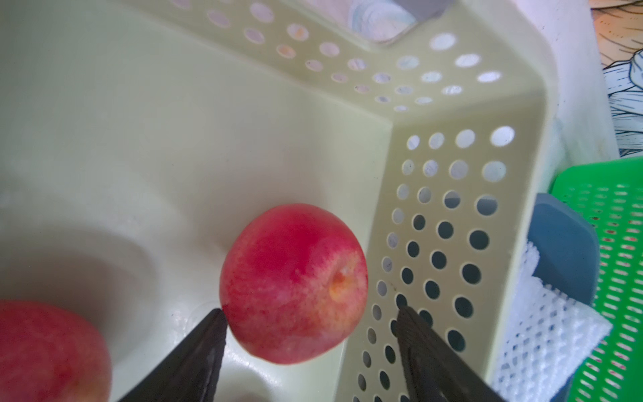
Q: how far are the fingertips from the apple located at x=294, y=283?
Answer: around 2.6 cm
